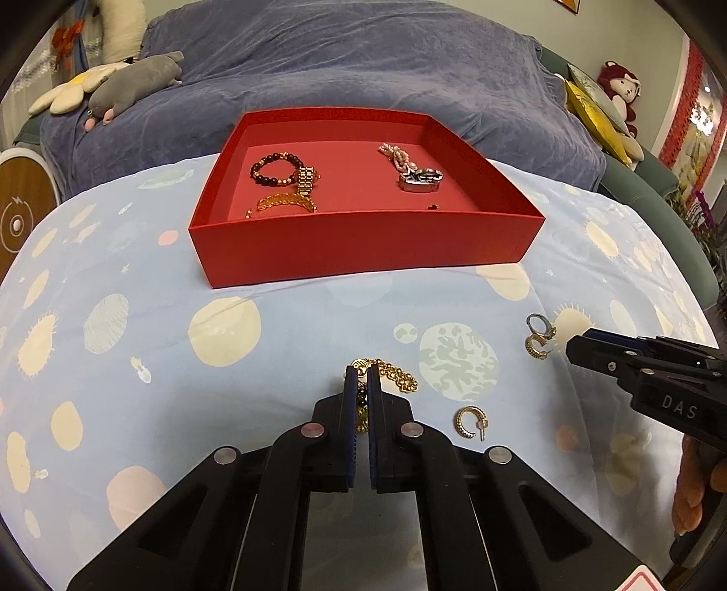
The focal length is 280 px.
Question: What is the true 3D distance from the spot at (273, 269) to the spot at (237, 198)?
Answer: Roughly 11.1 centimeters.

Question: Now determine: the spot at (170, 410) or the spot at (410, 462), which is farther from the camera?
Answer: The spot at (170, 410).

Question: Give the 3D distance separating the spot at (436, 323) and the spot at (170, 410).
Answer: Roughly 16.0 centimeters.

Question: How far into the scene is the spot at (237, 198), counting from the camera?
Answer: Roughly 22.0 centimeters.

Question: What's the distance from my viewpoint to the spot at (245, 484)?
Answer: Roughly 6.2 centimeters.

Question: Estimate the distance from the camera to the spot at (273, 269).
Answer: Roughly 16.2 centimeters.

